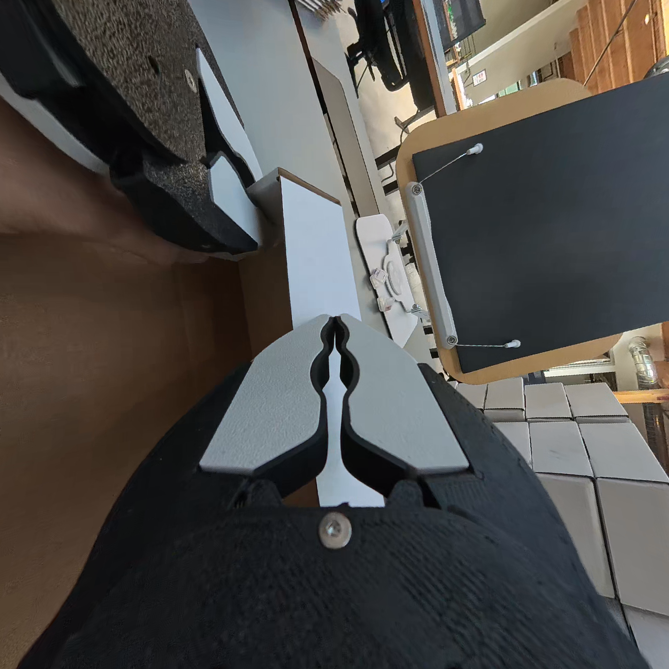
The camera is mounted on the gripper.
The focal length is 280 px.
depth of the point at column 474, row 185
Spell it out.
three hundred forty-five millimetres

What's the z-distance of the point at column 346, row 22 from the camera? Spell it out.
two thousand five hundred ninety-two millimetres

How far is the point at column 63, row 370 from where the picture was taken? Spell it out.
one hundred thirty-three millimetres

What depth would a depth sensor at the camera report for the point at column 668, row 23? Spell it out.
three thousand eight hundred fifty-seven millimetres

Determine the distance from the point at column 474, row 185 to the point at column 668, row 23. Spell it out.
six thousand nine hundred sixty-eight millimetres

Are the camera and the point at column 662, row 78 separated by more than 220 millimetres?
yes

